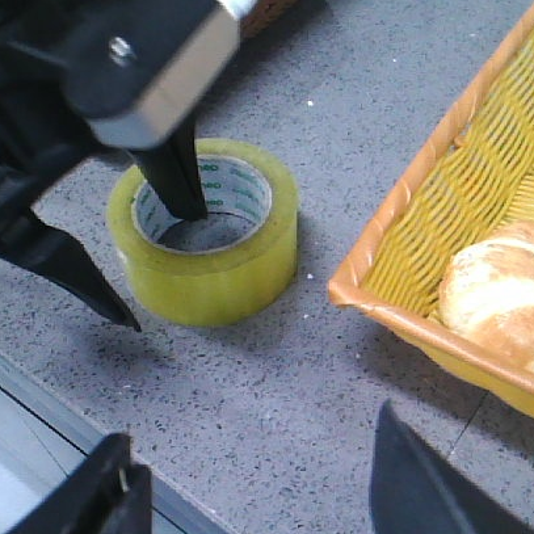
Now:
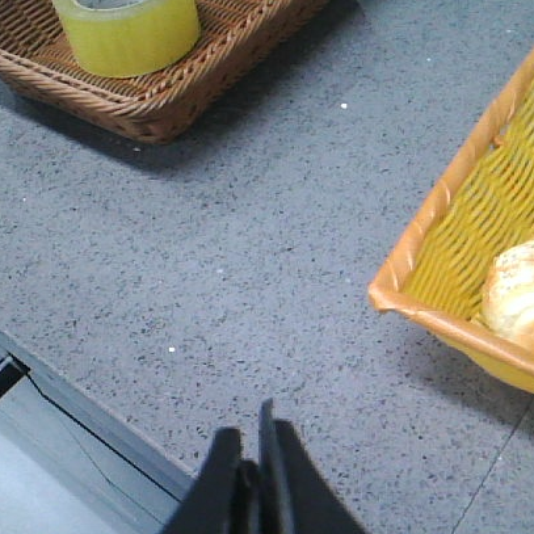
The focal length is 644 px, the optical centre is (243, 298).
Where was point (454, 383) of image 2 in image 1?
[411, 379]
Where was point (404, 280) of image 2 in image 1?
[363, 276]
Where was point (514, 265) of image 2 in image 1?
[470, 264]
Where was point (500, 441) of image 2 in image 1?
[453, 436]
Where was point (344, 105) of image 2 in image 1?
[310, 103]
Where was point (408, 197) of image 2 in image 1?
[371, 195]
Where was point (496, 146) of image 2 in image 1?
[456, 147]
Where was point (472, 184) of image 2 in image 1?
[432, 184]
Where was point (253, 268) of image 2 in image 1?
hidden
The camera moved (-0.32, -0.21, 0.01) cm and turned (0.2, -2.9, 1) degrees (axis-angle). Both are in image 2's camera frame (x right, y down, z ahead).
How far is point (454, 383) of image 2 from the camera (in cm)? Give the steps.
In image 1: (411, 379)
Lens distortion: small
With the camera's turn undone = (411, 379) rotated by (-0.2, 2.9, -1) degrees = (448, 379)
Shift in x = 448 - 454 = -6 px, too small to triangulate
Estimated depth ≈ 34.0 cm
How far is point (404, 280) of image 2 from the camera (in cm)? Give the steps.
In image 1: (363, 276)
Lens distortion: small
With the camera's turn undone = (363, 276) rotated by (-0.2, 2.9, -1) degrees = (397, 276)
Shift in x = 397 - 404 = -7 px, too small to triangulate
Estimated depth ≈ 29.7 cm
